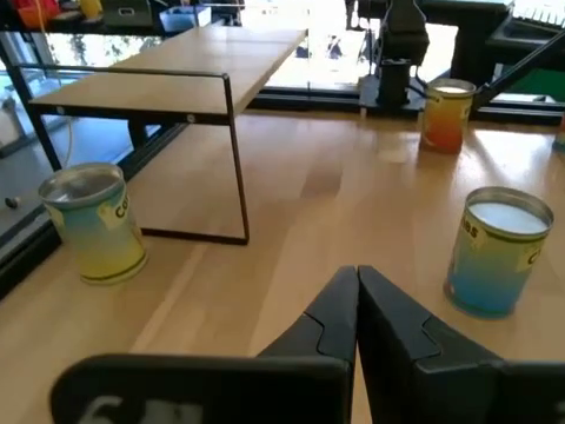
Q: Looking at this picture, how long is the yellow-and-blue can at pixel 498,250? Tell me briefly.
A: Probably 11.1 cm.
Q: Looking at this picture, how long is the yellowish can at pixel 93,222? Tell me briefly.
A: Probably 11.6 cm.
